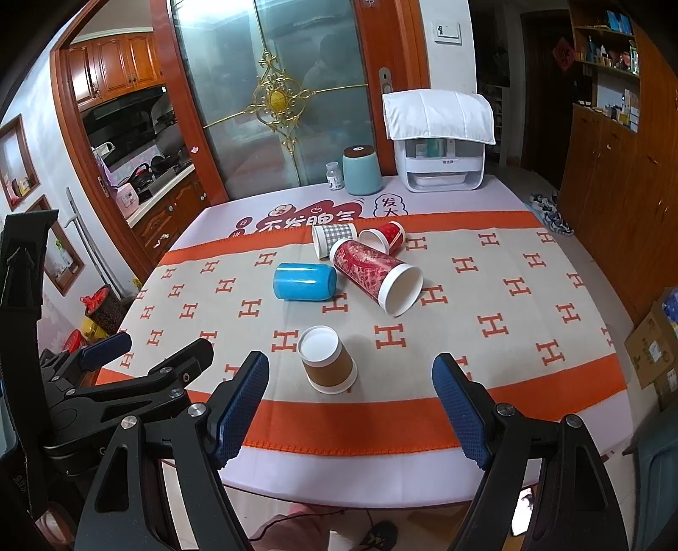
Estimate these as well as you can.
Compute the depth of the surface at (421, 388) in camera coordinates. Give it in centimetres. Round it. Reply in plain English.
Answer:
In this image, the depth of the surface at (421, 388) is roughly 36 centimetres.
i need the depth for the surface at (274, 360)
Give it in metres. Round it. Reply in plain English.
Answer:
Relative to the camera, the surface at (274, 360) sits at a depth of 0.43 metres.
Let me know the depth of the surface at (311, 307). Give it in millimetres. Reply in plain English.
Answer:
From the viewpoint of this photo, the surface at (311, 307) is 502 millimetres away.
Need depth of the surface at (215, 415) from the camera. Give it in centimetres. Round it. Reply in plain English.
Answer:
From where the picture was taken, the surface at (215, 415) is about 8 centimetres away.
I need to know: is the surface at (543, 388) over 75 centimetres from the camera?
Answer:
No
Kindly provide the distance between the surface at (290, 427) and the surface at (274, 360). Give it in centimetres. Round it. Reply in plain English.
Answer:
A straight line from the surface at (290, 427) to the surface at (274, 360) would be 13 centimetres long.
